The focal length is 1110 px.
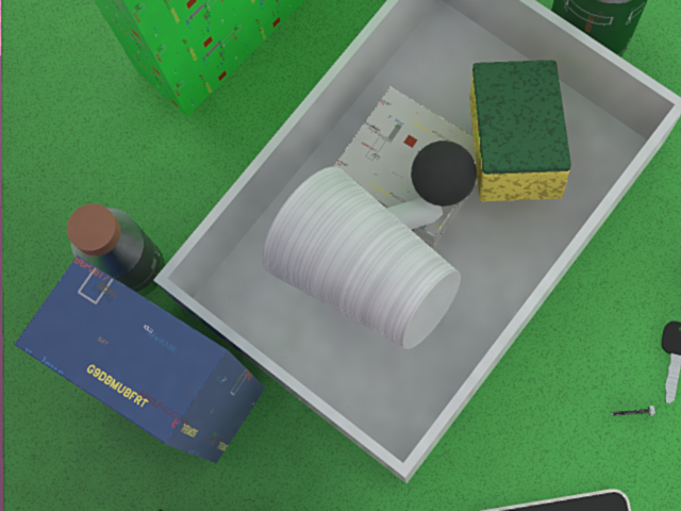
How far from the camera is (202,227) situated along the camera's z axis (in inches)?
27.94

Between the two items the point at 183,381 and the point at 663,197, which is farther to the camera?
the point at 663,197

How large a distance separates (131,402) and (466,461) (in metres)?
0.24

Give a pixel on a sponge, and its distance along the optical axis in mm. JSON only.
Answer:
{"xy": [518, 131], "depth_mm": 713}

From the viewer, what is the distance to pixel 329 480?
2.423 ft

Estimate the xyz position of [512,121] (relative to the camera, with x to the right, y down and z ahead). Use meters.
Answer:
(0.111, -0.087, 0.716)

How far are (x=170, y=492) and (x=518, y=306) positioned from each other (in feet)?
0.87

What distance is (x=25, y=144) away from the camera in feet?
2.67

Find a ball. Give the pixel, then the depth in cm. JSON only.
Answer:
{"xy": [444, 172], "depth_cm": 69.9}

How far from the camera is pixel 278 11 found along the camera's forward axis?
2.635ft

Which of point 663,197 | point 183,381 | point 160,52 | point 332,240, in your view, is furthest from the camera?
point 663,197

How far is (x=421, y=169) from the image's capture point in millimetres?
705

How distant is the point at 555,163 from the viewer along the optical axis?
27.55 inches

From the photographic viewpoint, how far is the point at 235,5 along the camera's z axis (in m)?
0.75

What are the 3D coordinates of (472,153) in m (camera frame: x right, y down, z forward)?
(0.090, -0.069, 0.755)

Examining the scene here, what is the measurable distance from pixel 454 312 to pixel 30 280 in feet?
0.98

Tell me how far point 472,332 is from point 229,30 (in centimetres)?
26.6

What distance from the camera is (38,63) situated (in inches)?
32.62

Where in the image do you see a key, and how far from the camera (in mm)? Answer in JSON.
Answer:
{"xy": [677, 350], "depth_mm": 740}

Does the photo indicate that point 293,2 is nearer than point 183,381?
No
